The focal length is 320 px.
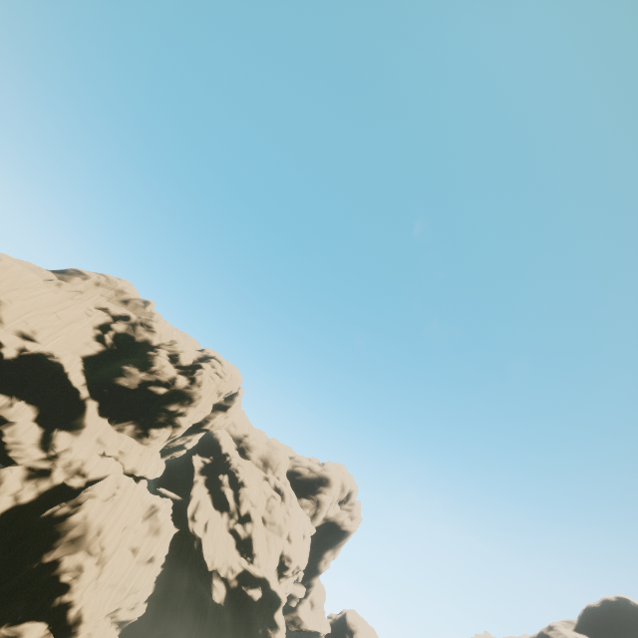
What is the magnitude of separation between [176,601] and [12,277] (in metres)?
45.5

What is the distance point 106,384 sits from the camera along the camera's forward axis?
3962cm

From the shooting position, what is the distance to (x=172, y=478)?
5897cm

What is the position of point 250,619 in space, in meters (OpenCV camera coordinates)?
(-8.91, 39.22, 41.62)

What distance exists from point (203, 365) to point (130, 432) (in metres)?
12.7

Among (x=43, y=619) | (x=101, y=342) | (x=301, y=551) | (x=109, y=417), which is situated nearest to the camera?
(x=43, y=619)

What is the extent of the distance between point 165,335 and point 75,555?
96.4 feet

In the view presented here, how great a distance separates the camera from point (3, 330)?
36344 mm

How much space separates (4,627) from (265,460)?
45482 millimetres

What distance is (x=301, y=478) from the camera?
79.9 m

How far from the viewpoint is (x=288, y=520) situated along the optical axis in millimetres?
57000

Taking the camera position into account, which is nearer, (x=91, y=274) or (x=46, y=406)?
(x=46, y=406)

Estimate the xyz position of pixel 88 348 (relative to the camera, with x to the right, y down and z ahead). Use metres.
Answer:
(-31.67, 4.04, 43.78)

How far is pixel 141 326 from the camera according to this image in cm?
5053

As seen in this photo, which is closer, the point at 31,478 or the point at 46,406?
the point at 31,478

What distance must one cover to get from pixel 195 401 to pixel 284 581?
36.5m

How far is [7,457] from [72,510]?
801cm

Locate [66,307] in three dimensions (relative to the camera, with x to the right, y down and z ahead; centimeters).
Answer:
(-3500, -159, 4419)

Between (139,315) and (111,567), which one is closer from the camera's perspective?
(111,567)

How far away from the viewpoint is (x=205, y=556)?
143 ft

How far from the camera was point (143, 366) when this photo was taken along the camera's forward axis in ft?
143

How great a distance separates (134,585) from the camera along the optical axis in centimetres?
3653

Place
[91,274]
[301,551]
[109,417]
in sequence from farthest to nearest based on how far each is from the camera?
[301,551]
[91,274]
[109,417]
